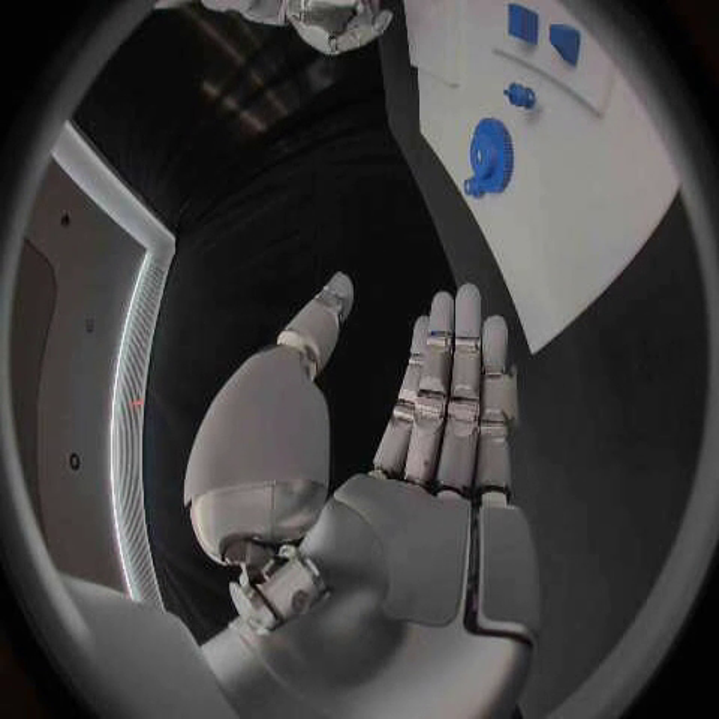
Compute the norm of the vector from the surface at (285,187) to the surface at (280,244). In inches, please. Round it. about 12in
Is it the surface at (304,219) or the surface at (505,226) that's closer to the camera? the surface at (505,226)
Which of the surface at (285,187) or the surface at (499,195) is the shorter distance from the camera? the surface at (499,195)
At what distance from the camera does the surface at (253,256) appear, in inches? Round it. about 33in
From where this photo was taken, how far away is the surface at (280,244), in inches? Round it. about 32in
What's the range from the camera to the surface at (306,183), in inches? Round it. about 34in
